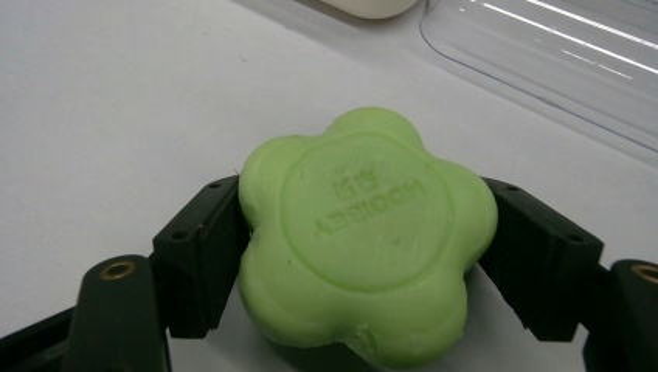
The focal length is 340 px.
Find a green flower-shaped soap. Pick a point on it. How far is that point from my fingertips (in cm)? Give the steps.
Where the fingertips would meet: pixel (355, 205), depth ≈ 11.2 cm
Green flower-shaped soap: pixel (371, 214), depth ≈ 6.8 cm
Forward = object depth − fingertip depth = 6.8 − 11.2 = -4.4 cm
Right of the fingertips ≈ 0.0 cm
Down from the fingertips ≈ -0.1 cm
Straight-line distance = √(forward² + right² + down²) = √((-4.4)² + 0.0² + (-0.1)²) = 4.4 cm
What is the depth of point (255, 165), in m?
0.077
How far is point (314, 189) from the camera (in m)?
0.071
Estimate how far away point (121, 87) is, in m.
0.137
